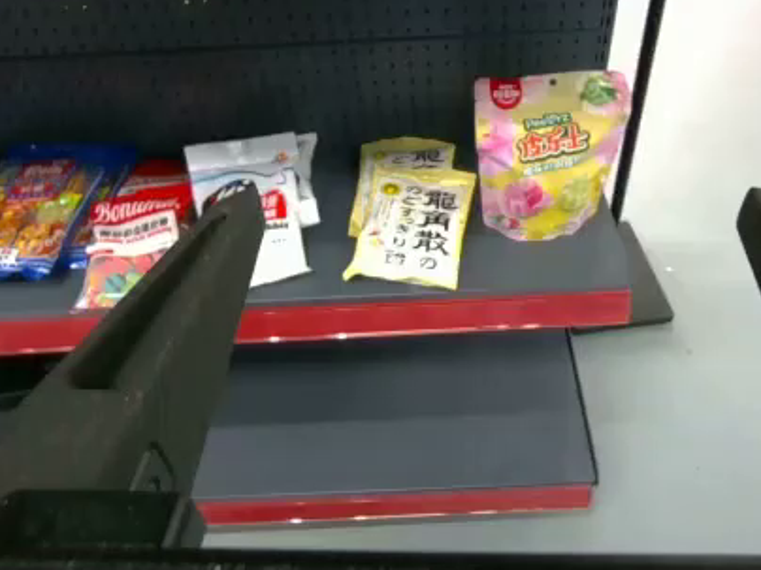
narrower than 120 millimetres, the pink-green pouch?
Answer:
no
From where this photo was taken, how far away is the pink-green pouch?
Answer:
706 millimetres
